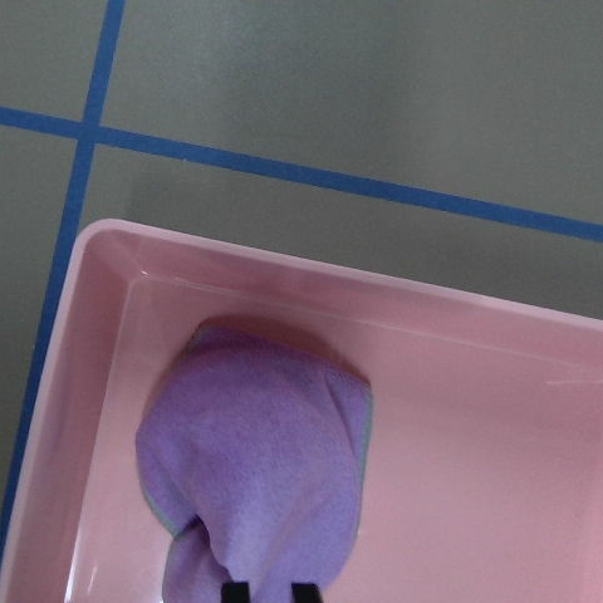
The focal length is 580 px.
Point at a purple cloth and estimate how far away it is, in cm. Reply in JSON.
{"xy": [251, 436], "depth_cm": 25.3}
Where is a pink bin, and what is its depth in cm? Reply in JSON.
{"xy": [494, 471], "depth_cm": 32.3}
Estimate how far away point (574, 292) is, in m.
0.334
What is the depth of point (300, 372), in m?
0.298
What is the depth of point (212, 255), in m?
0.237
